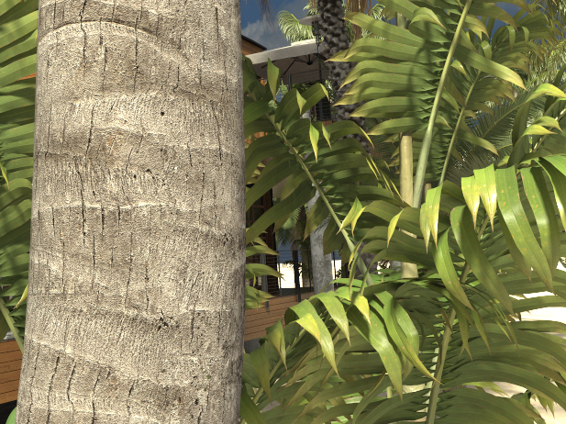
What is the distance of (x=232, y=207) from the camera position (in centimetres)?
146

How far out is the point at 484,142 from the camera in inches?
231

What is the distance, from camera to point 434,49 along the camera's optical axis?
3.26 metres

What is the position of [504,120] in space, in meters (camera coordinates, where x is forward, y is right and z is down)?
(11.69, 3.14, -1.31)

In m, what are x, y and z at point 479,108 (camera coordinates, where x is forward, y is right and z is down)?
(5.94, 1.42, -0.75)

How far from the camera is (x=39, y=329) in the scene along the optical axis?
4.57ft

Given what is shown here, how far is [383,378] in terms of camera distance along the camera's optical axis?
8.97 feet

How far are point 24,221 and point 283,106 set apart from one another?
102 centimetres

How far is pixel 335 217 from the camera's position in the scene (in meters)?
3.18

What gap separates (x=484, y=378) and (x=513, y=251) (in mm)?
1097

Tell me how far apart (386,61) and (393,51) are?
0.05 m

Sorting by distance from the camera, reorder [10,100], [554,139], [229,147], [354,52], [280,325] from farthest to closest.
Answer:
1. [554,139]
2. [354,52]
3. [10,100]
4. [280,325]
5. [229,147]

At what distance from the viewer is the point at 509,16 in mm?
3607

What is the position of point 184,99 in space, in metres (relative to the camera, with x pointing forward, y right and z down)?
(1.39, -0.17, -0.19)

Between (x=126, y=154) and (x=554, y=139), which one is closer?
(x=126, y=154)

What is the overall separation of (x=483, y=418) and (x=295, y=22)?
121 feet

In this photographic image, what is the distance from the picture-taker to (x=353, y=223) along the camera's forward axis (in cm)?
212

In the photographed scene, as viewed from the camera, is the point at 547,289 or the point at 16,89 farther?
the point at 16,89

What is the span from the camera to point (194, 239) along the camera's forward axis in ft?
4.53

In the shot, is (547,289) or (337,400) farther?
(337,400)

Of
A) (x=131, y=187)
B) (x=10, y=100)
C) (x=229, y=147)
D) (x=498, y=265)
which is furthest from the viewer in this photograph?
(x=10, y=100)

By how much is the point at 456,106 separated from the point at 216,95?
409 cm

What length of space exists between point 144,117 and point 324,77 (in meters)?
17.9
